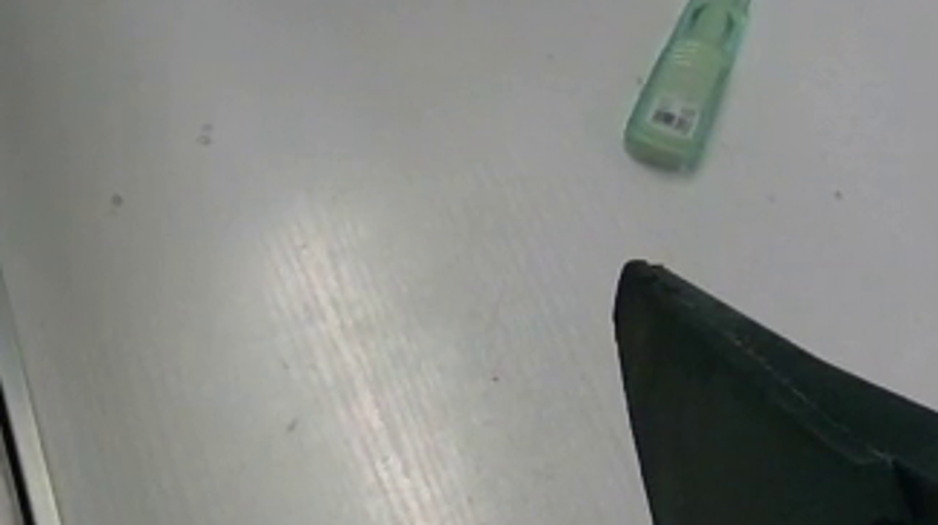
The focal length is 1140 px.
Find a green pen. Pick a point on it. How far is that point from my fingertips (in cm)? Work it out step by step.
Where the fingertips would meet: at (286, 290), depth ≈ 14.9 cm
Green pen: at (668, 131), depth ≈ 39.1 cm
Ahead = object depth − fingertip depth = 39.1 − 14.9 = 24.2 cm
Right of the fingertips ≈ 12.2 cm
Down from the fingertips ≈ -2.4 cm
Straight-line distance = √(ahead² + right² + down²) = √(24.2² + 12.2² + (-2.4)²) = 27.2 cm
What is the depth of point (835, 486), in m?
0.084
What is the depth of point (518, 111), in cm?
41.2
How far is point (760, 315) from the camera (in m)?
0.367
